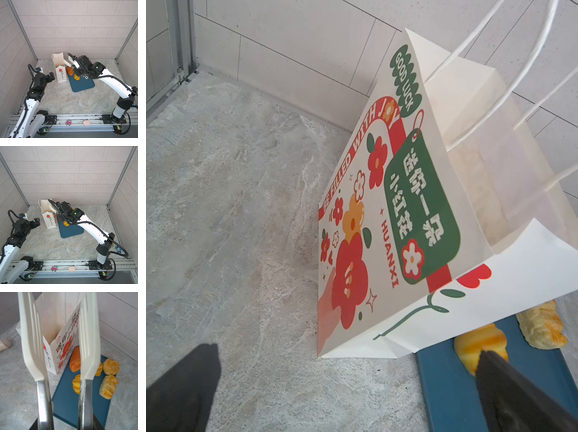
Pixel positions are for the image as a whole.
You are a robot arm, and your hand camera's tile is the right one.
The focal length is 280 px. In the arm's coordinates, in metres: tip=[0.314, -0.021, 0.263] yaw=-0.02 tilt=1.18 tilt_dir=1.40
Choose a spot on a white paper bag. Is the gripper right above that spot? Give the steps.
White paper bag: at (438, 213)
Where the gripper would land: (251, 418)
Offset right in the picture: about 0.058 m
Offset up in the picture: about 0.073 m
Picture right, in the arm's axes = (cos(yaw), sin(yaw)) = (cos(-0.02), sin(-0.02)) = (1.000, -0.020)
Picture up, in the arm's axes = (-sin(yaw), cos(yaw)) = (0.020, 1.000)
Move = offset right * picture right + offset up * picture up = 0.058 * (1.000, -0.020) + 0.073 * (0.020, 1.000) = (0.059, 0.072) m
New position = tip + move = (0.314, -0.021) + (0.059, 0.072) = (0.373, 0.051) m
Distance to move = sqrt(0.059^2 + 0.072^2) = 0.093 m
Lined up (within 0.02 m)? 0.093 >= 0.02, so no
